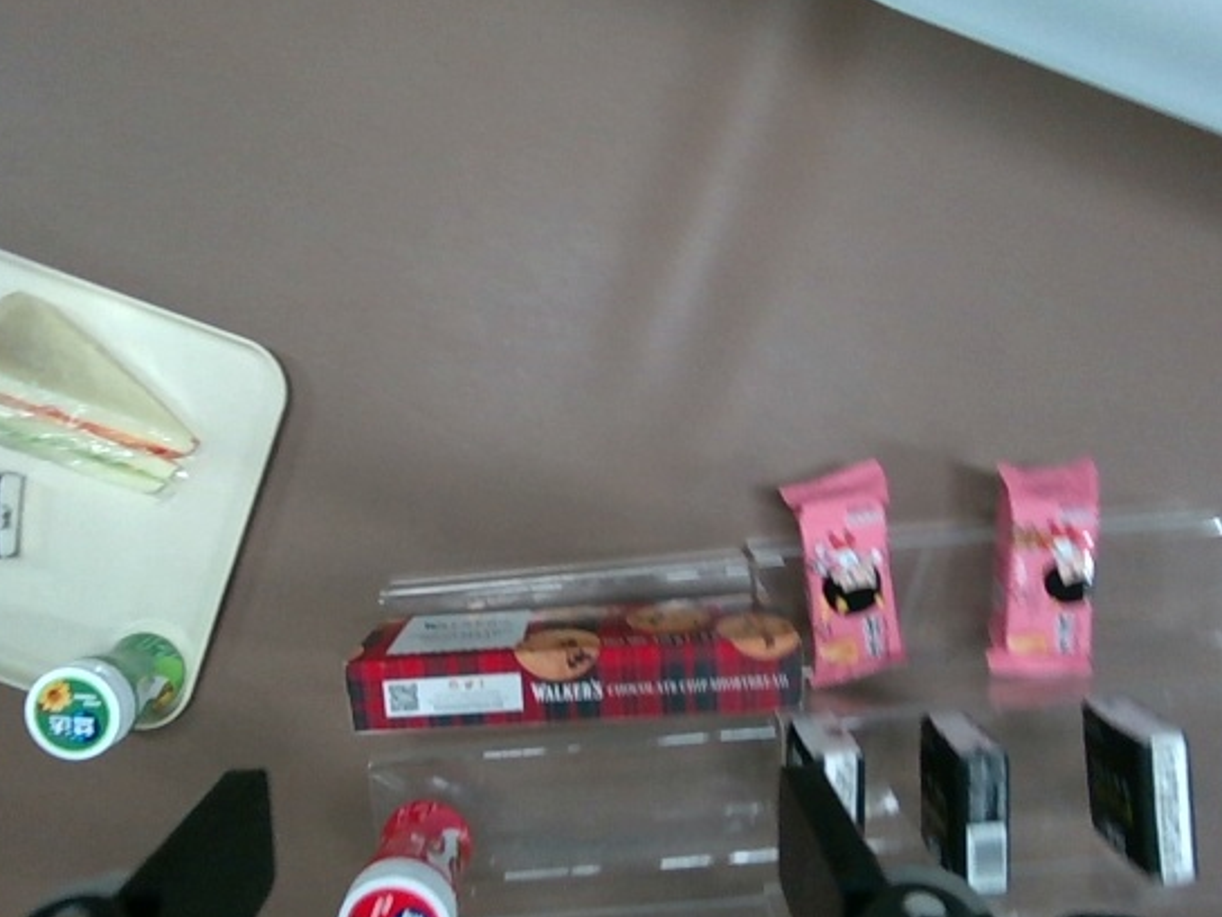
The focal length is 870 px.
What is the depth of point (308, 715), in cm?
57.3
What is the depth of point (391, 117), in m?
0.540
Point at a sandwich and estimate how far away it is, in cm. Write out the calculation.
Position in the image: (10, 374)
Opposite edges: (32, 455), (78, 328)
Span in the image = √((78 − 32)² + (455 − 328)²) = 135 px
Real span ≈ 8.8 cm
Distance from the camera = focal length × real span ÷ span in the image = 870 × 8.8 ÷ 135 = 56.7 cm
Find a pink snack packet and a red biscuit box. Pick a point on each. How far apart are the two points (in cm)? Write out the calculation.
Pink snack packet: at (839, 509), depth ≈ 49.0 cm
Red biscuit box: at (675, 657), depth ≈ 45.3 cm
Gap across the image ≈ 12.3 cm
Depth gap = 49.0 − 45.3 = 3.7 cm
Distance = √(gap across the image² + depth gap²) = √(12.3² + 3.7²) = 12.8 cm
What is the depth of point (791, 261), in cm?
54.4
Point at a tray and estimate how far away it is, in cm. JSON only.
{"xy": [115, 560], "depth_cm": 56.4}
